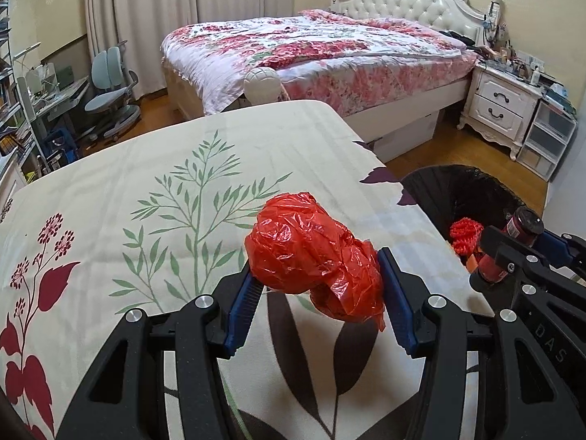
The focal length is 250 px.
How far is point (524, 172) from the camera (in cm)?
135.5
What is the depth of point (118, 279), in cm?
15.1
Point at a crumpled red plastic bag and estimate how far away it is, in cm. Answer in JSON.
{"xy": [313, 257], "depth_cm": 9.1}
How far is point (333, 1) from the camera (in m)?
2.38
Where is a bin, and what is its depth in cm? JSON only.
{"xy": [455, 189], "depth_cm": 40.3}
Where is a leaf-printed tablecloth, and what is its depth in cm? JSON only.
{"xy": [158, 189], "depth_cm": 23.3}
